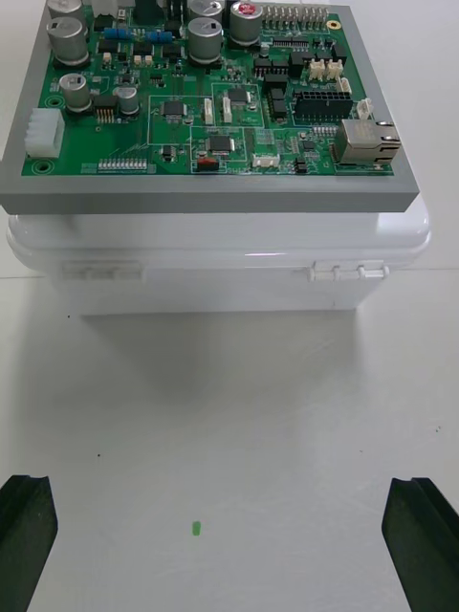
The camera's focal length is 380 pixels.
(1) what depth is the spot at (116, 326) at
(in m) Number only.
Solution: 0.303
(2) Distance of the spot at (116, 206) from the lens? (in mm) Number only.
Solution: 169
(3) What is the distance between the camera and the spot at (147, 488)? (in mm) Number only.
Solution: 255
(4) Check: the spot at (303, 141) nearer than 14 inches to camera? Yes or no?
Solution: yes
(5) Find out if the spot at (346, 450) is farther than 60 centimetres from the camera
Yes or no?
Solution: no
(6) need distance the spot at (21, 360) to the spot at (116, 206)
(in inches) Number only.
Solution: 7.0
